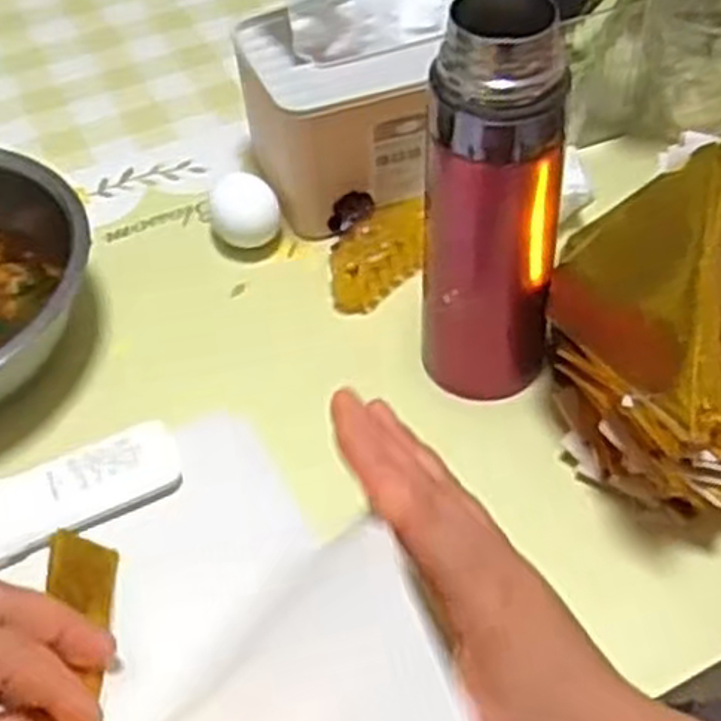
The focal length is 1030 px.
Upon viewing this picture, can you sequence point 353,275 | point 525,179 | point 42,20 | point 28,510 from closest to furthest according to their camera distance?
point 525,179 < point 28,510 < point 353,275 < point 42,20

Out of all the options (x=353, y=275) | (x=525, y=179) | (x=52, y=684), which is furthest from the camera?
(x=353, y=275)

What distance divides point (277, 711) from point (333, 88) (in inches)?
14.38

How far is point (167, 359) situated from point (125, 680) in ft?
0.77

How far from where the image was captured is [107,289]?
0.64 m

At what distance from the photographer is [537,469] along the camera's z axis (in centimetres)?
53.3

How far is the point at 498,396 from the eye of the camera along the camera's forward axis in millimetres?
554

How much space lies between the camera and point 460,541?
36.9 cm

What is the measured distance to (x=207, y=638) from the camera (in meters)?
0.41

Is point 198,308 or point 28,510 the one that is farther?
point 198,308

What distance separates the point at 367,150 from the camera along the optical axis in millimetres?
612

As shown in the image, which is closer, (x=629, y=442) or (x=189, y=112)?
(x=629, y=442)

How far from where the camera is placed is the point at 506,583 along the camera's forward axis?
0.36m

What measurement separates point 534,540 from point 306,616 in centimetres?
18.7

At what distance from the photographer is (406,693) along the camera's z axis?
0.992 feet

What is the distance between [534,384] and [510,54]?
0.19 m

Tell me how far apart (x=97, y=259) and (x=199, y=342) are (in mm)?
98

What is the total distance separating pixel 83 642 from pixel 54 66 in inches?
21.36

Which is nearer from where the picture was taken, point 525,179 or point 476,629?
point 476,629

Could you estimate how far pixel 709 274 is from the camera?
0.49 metres

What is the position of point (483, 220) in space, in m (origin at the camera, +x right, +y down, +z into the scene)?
(0.059, -0.067, 0.491)

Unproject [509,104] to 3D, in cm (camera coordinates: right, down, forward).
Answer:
(6.4, -11.0, 44.0)

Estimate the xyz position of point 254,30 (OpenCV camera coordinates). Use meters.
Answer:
(-0.065, -0.204, 0.636)
